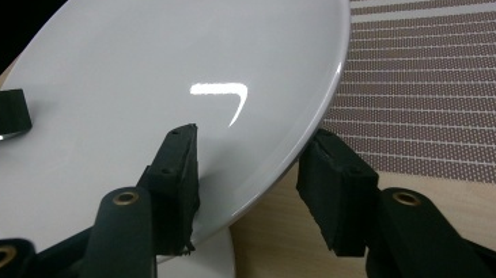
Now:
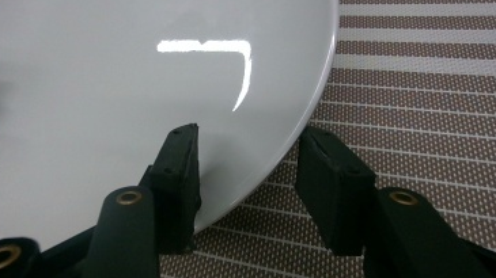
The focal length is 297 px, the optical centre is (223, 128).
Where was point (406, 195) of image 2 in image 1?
on the gripper
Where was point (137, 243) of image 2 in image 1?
on the gripper
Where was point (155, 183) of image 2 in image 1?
on the gripper
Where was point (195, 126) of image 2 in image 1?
on the gripper
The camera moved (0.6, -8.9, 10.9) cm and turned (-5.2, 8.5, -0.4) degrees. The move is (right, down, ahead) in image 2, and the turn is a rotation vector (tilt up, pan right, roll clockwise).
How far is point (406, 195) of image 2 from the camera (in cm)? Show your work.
In image 1: it moves with the camera, so can't triangulate
Estimated depth ≈ 6.8 cm
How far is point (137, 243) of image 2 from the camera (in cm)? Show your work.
In image 1: it moves with the camera, so can't triangulate
Estimated depth ≈ 5.6 cm
